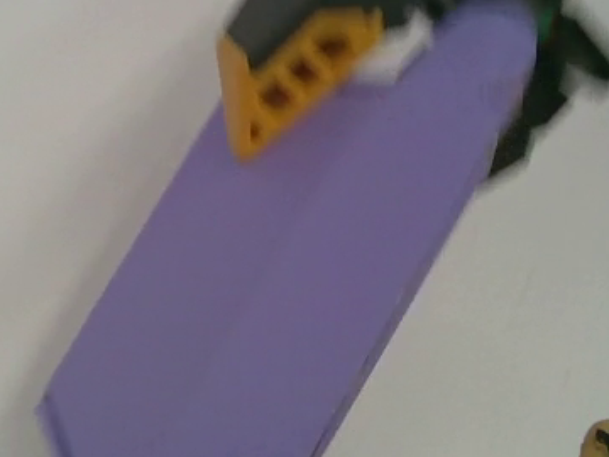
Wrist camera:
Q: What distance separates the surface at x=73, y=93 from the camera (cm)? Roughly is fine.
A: 42
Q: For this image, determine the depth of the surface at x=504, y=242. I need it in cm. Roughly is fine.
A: 35
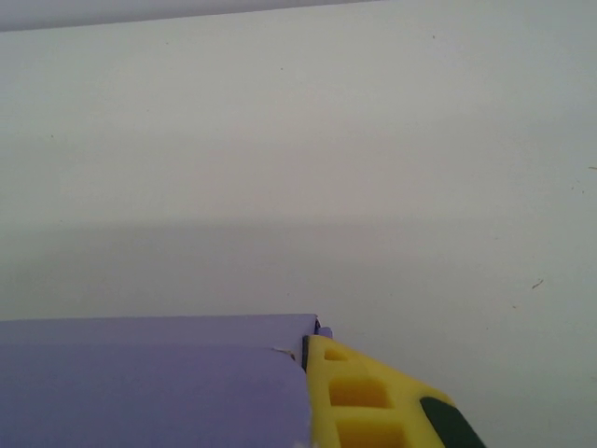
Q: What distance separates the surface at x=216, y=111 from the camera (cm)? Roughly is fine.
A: 29
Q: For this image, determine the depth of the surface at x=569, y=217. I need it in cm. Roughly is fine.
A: 20
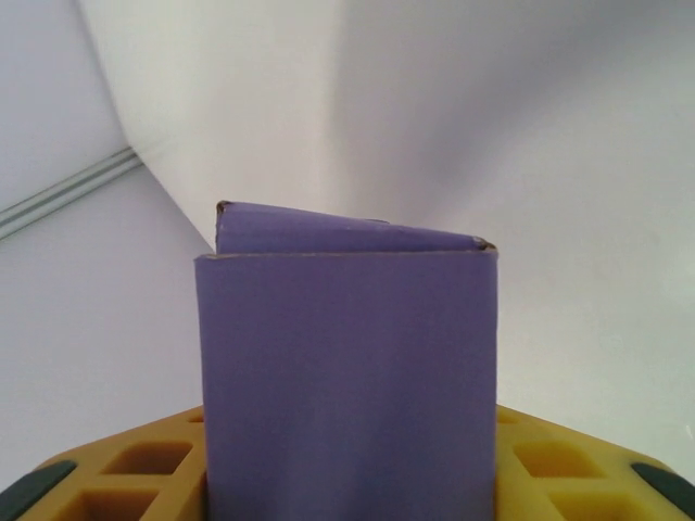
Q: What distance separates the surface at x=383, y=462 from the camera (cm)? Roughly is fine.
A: 6
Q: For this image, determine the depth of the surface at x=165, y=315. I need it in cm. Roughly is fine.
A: 66
